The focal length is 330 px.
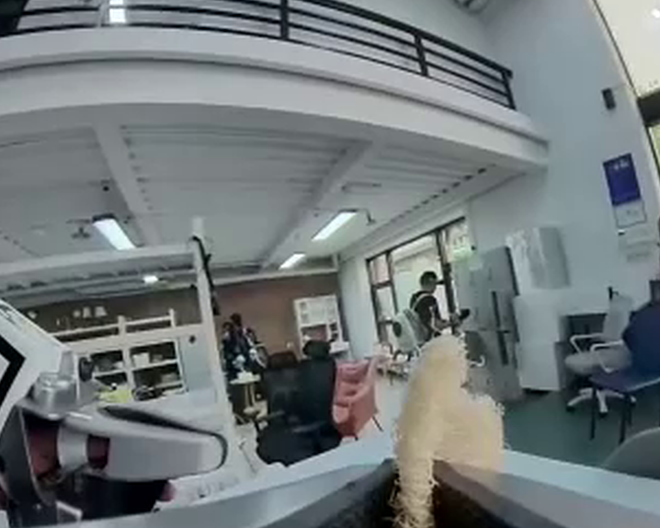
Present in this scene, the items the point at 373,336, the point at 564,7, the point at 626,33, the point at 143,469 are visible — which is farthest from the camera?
the point at 373,336

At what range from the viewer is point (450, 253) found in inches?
178.59

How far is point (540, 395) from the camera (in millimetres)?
2619

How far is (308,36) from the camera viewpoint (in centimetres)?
253.2

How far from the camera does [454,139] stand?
2528mm

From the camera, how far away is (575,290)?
8.947ft

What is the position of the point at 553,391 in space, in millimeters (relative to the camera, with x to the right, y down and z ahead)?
(2131, 1232, 2564)

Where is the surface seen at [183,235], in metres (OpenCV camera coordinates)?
(-2.036, -0.409, 4.630)

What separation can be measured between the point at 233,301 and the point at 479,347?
3.845 metres

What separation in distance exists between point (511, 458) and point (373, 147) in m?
2.603

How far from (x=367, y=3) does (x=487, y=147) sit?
1.895 metres

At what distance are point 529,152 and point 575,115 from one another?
2.133ft

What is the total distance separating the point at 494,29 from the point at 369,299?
4.313 metres

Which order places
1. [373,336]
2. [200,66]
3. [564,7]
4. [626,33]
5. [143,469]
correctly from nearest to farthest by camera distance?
[143,469]
[200,66]
[626,33]
[564,7]
[373,336]

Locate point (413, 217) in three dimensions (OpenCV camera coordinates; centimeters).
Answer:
(125.1, -72.3, 495.1)

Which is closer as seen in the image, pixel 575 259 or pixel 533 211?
pixel 575 259

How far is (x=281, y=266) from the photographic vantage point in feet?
19.026

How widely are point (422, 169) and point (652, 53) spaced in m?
2.757

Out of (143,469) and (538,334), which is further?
(538,334)

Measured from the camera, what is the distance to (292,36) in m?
2.481

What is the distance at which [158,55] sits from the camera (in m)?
1.744

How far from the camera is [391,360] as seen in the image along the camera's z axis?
4943 millimetres
